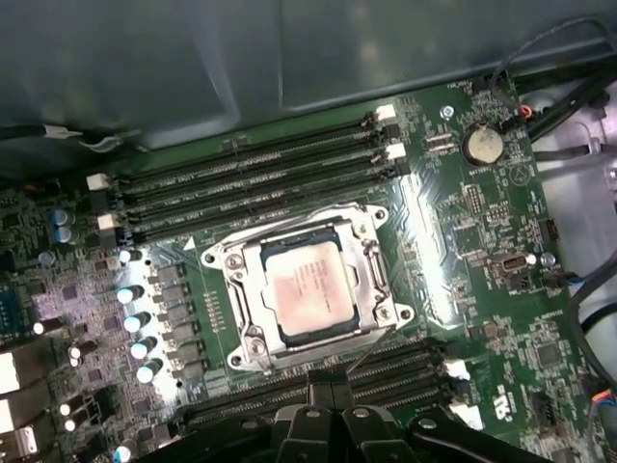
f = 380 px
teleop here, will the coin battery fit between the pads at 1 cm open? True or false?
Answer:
false
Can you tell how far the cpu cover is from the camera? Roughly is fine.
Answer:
Relative to the camera, the cpu cover sits at a depth of 20 cm.
